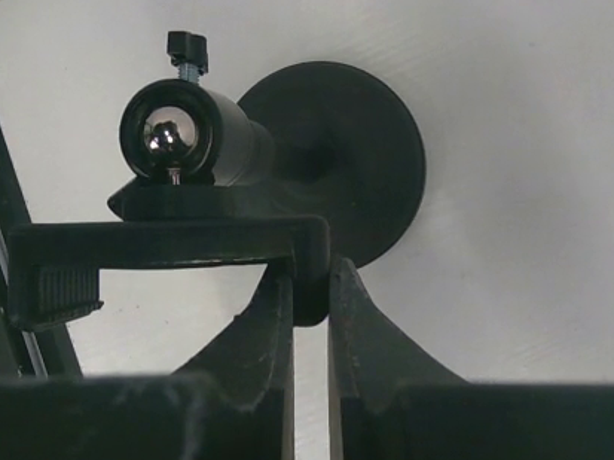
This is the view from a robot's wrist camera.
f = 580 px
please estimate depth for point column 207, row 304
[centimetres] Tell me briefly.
32.7cm or so.
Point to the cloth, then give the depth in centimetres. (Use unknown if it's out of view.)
unknown
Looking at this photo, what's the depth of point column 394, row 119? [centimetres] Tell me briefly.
29.4cm, roughly.
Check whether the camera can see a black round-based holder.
Yes
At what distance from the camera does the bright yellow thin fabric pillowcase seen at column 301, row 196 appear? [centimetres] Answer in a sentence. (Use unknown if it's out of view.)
unknown
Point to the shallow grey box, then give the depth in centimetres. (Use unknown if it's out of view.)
unknown
